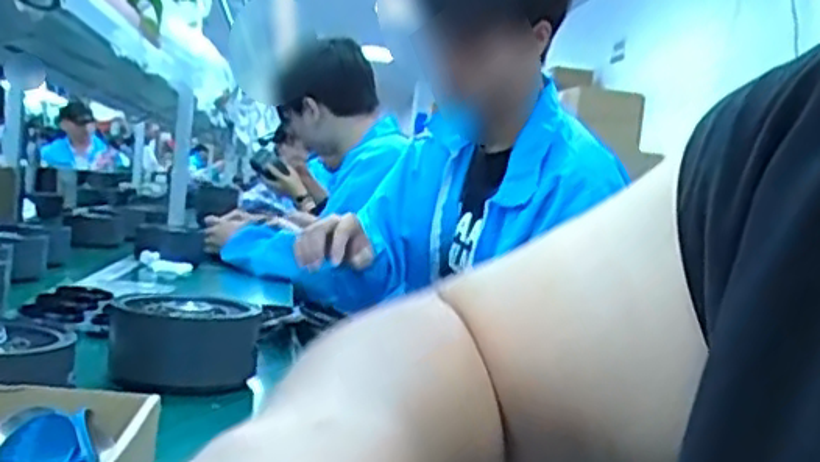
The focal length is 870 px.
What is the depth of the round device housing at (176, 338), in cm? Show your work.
Edge pixels: (109, 339), (256, 346)
Physical size ≈ 14.1 cm
Apparent size = √((256 − 109)² + (346 − 339)²) = 147 px
Depth = focal length × physical size ÷ apparent size = 870 × 14.1 ÷ 147 = 83.4 cm
